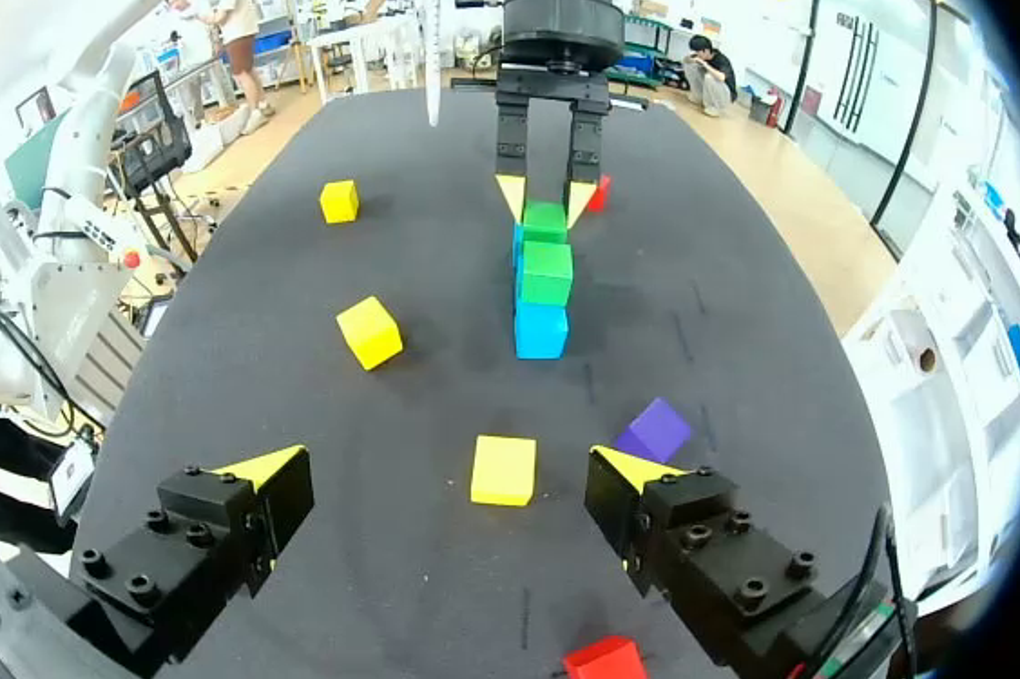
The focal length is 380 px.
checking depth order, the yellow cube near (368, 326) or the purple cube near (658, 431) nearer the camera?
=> The purple cube is closer.
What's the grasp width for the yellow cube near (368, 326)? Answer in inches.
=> 1.3 in wide.
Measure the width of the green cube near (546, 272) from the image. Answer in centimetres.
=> The green cube near (546, 272): about 3.1 cm.
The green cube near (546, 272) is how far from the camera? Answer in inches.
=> It's roughly 8.8 in from the lens.
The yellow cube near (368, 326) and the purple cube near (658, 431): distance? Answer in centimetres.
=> Around 18.4 cm, point to point.
